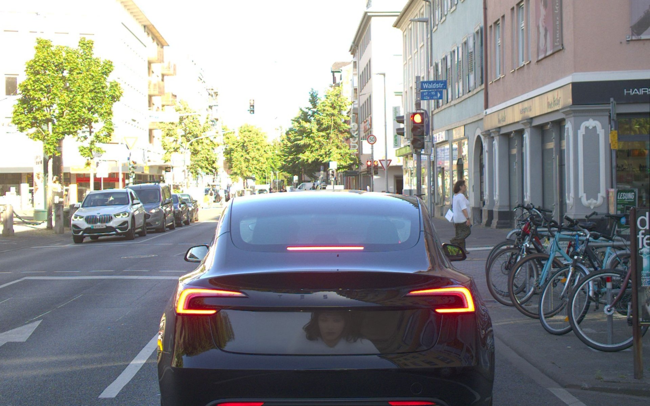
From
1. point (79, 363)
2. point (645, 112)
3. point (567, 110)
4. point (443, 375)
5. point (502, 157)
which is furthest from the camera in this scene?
point (502, 157)

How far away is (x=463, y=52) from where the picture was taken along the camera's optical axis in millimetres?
47964

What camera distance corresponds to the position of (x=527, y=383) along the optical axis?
8.77 metres

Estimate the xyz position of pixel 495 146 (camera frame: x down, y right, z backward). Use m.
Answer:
(-1.75, 5.83, -39.14)

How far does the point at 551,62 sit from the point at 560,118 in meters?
1.86

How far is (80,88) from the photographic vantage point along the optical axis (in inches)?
1771

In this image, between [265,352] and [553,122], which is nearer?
[265,352]

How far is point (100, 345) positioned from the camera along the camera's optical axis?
11.0 metres

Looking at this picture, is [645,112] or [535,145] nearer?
[645,112]

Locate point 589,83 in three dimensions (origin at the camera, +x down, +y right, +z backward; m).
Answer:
(-2.70, 6.27, -27.22)

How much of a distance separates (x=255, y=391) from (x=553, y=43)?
26054mm

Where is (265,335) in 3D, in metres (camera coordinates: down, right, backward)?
(0.67, -0.28, -5.70)

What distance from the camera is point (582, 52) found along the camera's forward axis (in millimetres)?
27423

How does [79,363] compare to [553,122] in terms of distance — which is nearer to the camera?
[79,363]

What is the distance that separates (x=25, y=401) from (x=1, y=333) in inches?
153

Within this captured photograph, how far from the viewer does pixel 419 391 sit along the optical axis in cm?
570

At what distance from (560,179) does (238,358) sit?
27.6 m

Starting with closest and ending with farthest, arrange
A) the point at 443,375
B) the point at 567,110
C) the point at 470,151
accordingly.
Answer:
the point at 443,375 → the point at 567,110 → the point at 470,151

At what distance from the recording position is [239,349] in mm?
5702

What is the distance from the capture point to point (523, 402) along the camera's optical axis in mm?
8007

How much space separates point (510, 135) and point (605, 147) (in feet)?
33.6

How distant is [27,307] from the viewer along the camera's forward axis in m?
14.8

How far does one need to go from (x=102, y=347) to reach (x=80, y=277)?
8579mm
